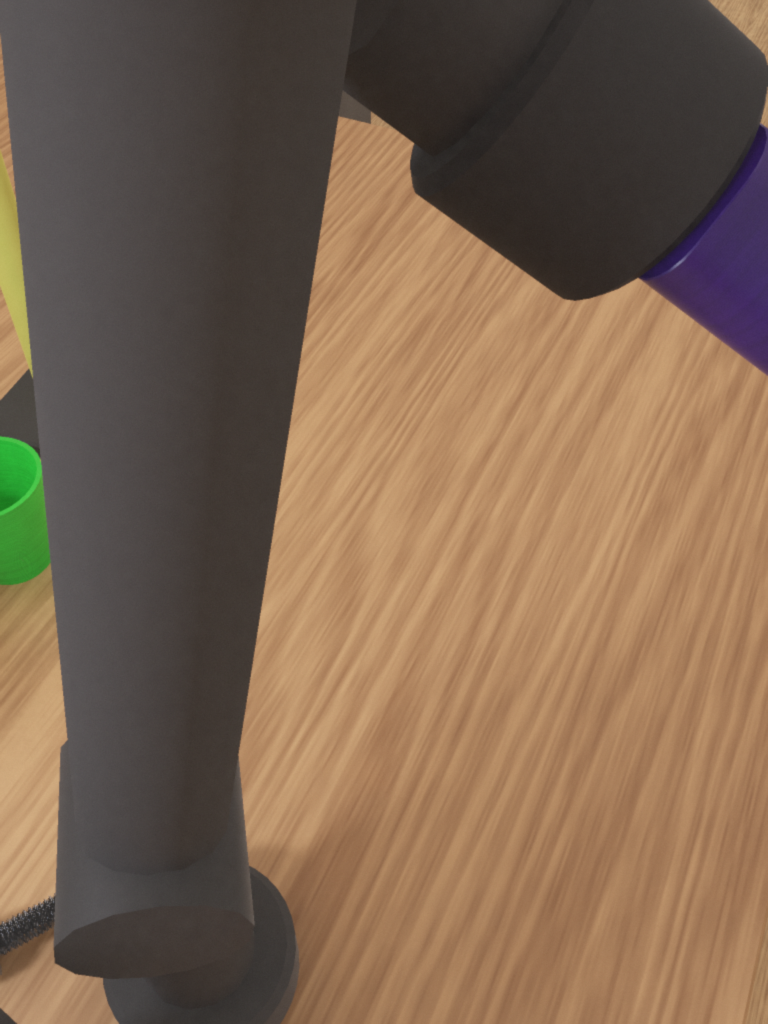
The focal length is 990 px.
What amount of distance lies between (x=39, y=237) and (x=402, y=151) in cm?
91.3

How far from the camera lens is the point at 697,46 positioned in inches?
7.95

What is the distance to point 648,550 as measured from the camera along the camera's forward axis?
2.205 ft

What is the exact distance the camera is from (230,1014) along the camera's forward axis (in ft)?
1.48

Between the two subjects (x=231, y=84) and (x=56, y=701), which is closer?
(x=231, y=84)

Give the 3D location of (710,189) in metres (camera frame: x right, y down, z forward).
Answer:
(0.069, -0.068, 0.208)

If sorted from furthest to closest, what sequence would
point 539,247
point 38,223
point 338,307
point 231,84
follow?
point 338,307 > point 539,247 > point 38,223 > point 231,84

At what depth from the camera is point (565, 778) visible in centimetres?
56.3

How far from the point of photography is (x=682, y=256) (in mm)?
214

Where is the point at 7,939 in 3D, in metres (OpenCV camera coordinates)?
(-0.185, 0.210, 0.487)

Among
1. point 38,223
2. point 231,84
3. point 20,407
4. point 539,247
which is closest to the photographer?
point 231,84

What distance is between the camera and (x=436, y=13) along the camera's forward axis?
194mm

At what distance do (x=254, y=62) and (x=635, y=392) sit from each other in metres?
0.67

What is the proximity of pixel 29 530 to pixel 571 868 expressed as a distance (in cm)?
37.9

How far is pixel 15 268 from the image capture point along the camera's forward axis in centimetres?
66.4

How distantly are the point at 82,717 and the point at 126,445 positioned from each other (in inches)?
4.46

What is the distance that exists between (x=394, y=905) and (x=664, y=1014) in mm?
141

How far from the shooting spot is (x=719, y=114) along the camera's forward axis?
0.20 m

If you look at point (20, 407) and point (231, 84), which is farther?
point (20, 407)

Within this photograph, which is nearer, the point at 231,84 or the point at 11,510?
the point at 231,84

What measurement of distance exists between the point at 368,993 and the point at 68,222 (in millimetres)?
438

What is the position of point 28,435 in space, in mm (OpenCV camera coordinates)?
(-259, -56, 721)

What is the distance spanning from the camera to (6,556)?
0.62m
